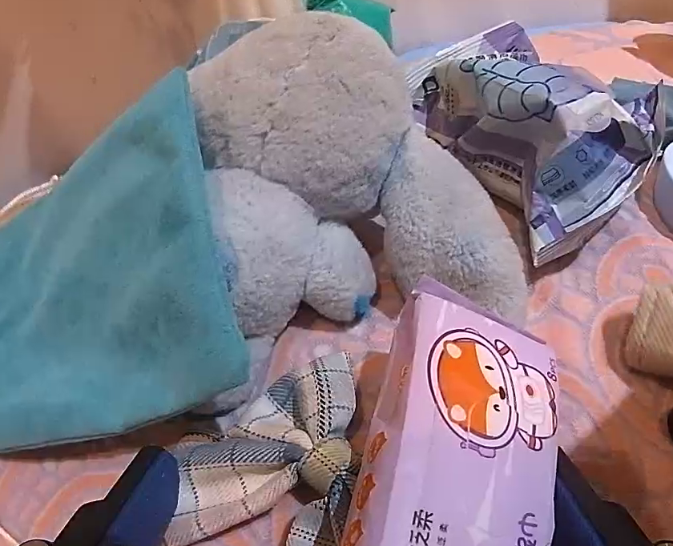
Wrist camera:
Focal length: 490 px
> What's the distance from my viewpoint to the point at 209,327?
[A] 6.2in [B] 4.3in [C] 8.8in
[B]
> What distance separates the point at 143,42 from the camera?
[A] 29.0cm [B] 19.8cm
[A]
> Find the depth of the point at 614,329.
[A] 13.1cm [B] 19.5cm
[A]
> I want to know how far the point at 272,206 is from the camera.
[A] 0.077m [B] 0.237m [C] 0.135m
[C]
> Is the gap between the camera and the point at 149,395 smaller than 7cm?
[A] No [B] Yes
[A]
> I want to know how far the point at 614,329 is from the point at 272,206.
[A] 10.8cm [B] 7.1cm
[A]
